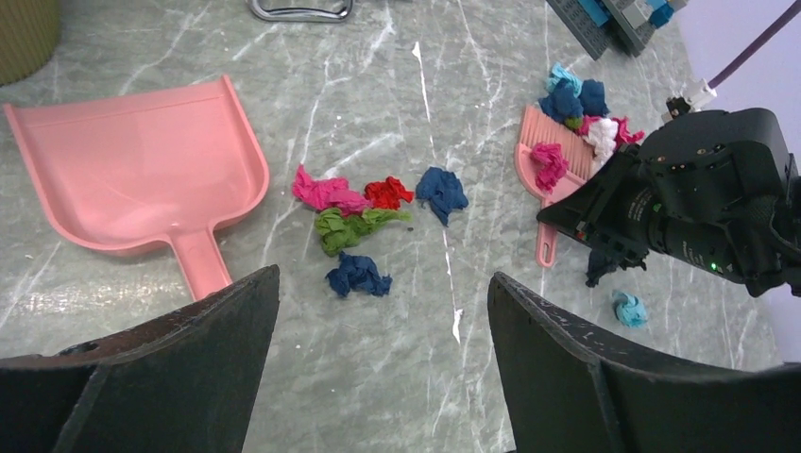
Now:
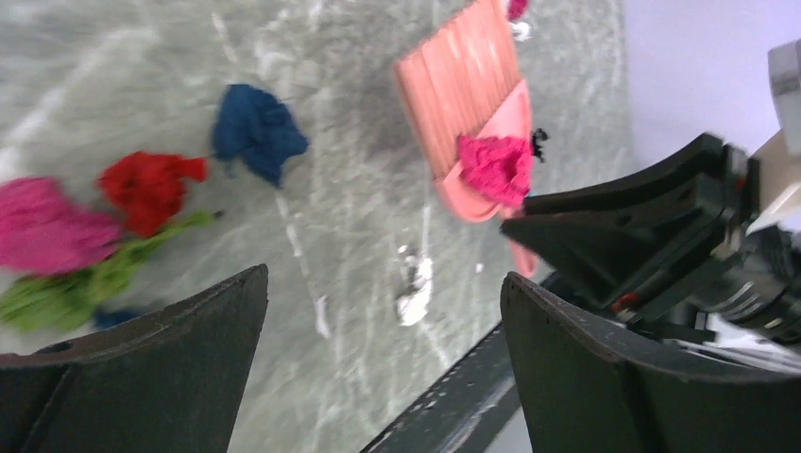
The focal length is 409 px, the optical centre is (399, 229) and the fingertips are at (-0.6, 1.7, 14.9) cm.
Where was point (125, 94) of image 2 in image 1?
[383, 159]
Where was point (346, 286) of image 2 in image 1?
[476, 310]
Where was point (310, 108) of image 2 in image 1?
[470, 191]
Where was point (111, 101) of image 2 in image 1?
[377, 160]
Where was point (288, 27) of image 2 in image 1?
[465, 148]
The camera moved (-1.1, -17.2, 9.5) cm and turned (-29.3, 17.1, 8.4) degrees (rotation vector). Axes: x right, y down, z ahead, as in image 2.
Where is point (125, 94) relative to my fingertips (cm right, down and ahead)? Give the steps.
Same point in image 1: (383, 159)
Lens distortion: small
With the camera's turn undone = (383, 159) rotated by (29.3, -17.1, -8.4) degrees = (196, -104)
Parallax in y = -104 − 94 = -198 px
Pixels from centre = -104 − 229 = -333 px
Depth = (focal length × move down − pixels from centre × move ahead) / parallax = (409 × (-17.2) − (-333) × 9.5) / (-198) = (-7034.8 − (-3163.5)) / (-198) = -3871.3 / (-198) = 19.6 cm
Right of the camera ≈ -13.4 cm
Down from the camera ≈ -6.5 cm
From the fingertips = (right, down, depth) − fingertips = (-13.4, -6.5, 19.6) − (-0.6, 1.7, 14.9) = (-12.8, -8.2, 4.7) cm
Between the fingers? no
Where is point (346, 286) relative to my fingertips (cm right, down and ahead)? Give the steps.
Same point in image 1: (476, 310)
Lens distortion: small
With the camera's turn undone = (476, 310) rotated by (29.3, -17.1, -8.4) degrees = (346, 91)
Parallax in y = 91 − 286 = -195 px
Pixels from centre = 91 − 229 = -138 px
Depth = (focal length × move down − pixels from centre × move ahead) / parallax = (409 × (-17.2) − (-138) × 9.5) / (-195) = (-7034.8 − (-1311)) / (-195) = -5723.8 / (-195) = 29.4 cm
Right of the camera = (x − centre x) × depth / focal length = (346 − 399) × 29.4 / 409 = -3.8 cm
Down from the camera = (y − centre y) × depth / focal length = (286 − 229) × 29.4 / 409 = 4.1 cm
From the fingertips = (right, down, depth) − fingertips = (-3.8, 4.1, 29.4) − (-0.6, 1.7, 14.9) = (-3.2, 2.4, 14.5) cm
Between the fingers? no
